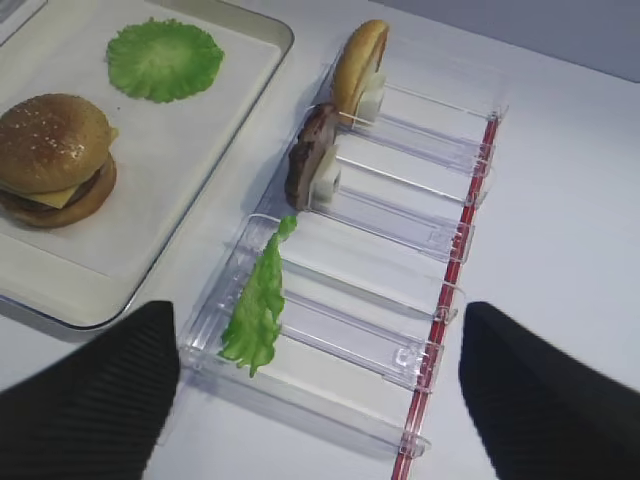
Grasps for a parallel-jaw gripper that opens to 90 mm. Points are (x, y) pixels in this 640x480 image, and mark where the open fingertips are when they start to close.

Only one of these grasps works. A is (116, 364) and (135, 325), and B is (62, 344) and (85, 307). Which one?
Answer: B

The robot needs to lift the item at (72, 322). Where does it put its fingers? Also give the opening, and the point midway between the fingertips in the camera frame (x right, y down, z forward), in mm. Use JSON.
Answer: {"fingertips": [[62, 345], [83, 306]], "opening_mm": 31, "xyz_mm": [-183, 74, 361]}

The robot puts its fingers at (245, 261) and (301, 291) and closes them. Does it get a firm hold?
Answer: Yes

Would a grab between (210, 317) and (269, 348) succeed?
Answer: No

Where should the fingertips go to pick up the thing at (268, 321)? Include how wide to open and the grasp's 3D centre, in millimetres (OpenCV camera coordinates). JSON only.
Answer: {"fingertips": [[236, 286], [300, 293]], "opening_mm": 41, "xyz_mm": [-35, 41, 312]}

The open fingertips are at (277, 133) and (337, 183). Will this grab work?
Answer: Yes

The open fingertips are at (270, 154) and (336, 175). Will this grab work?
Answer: Yes

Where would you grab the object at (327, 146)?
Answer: [[276, 153], [340, 158]]

